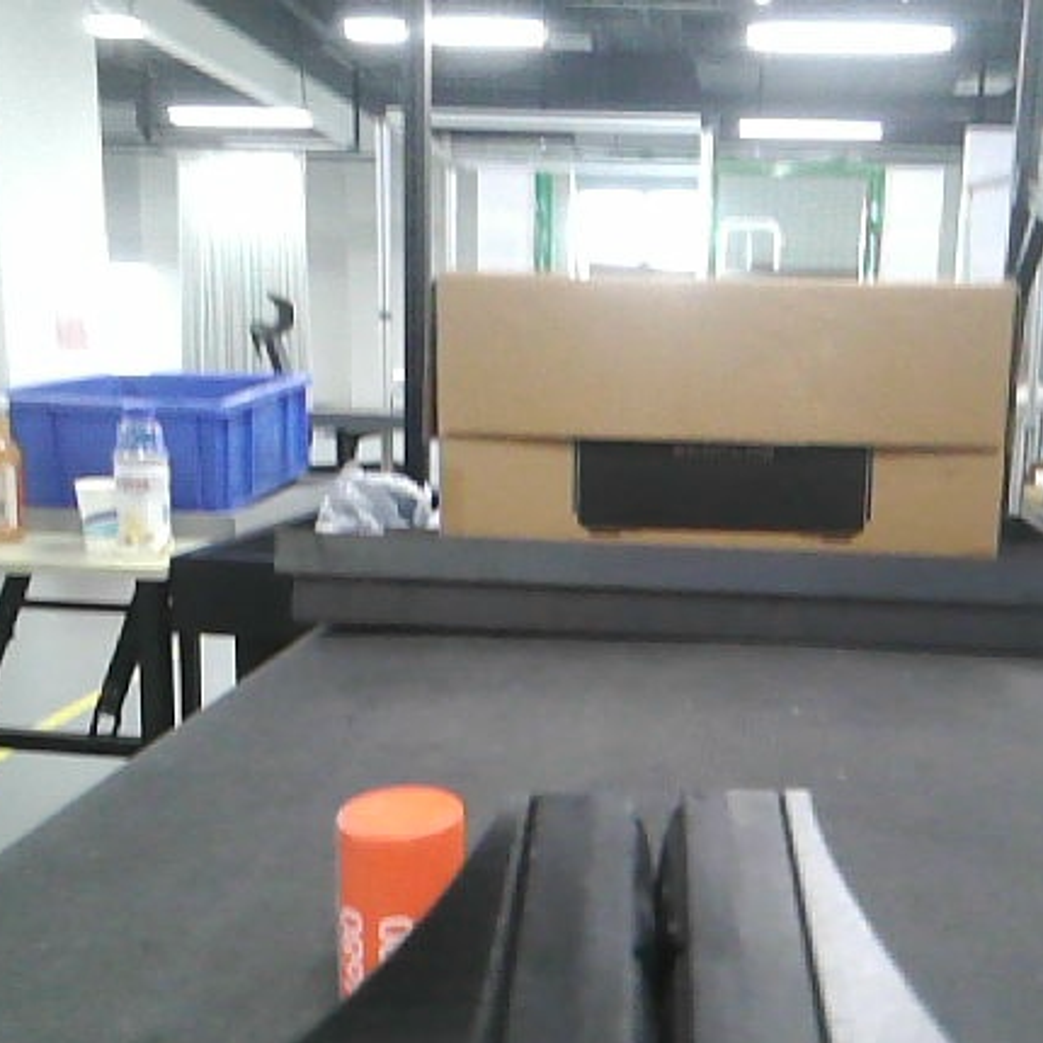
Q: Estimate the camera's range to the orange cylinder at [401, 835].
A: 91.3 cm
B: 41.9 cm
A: B: 41.9 cm
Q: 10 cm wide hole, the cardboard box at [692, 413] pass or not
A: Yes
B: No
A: B: No
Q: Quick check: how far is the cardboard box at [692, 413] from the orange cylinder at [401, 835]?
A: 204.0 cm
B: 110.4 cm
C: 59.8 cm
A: C: 59.8 cm
